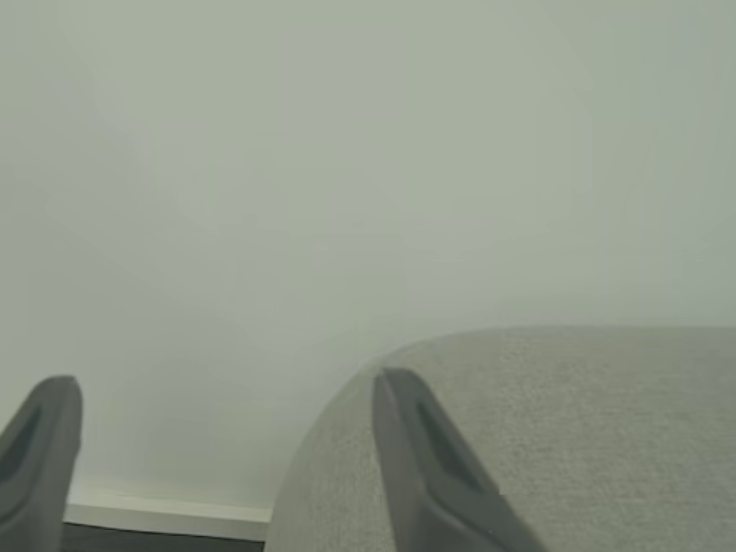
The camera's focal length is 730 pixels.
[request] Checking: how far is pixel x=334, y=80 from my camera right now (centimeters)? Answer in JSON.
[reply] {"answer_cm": 42.8}
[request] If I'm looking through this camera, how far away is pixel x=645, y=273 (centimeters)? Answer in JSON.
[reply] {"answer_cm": 50.2}
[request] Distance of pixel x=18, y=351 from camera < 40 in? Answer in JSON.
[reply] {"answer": true}
